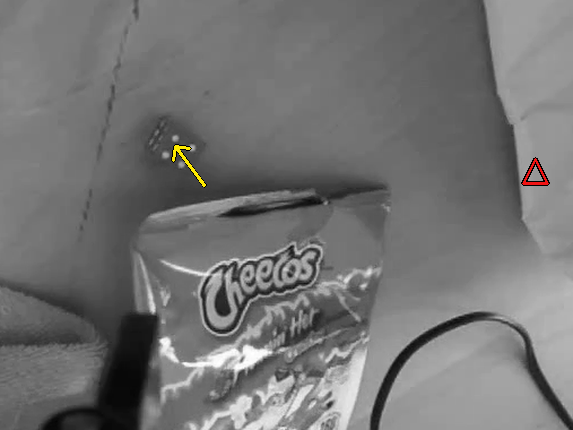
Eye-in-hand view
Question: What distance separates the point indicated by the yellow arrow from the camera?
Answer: 0.298 metres

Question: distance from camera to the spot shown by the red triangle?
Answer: 0.364 metres

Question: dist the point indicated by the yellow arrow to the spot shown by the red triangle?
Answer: 0.160 metres

